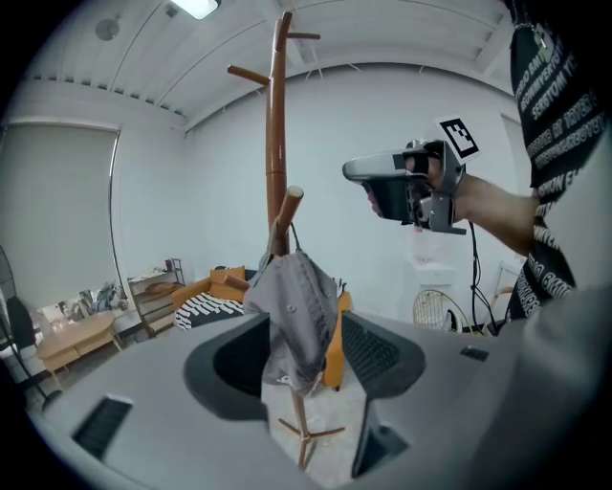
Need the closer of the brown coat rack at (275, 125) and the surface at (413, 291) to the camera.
the brown coat rack at (275, 125)
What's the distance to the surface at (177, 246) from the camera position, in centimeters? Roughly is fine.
168cm
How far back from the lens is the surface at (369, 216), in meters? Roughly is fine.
1.11m
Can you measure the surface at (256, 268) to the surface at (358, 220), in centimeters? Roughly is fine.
114cm
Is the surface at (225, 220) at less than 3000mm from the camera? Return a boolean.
true
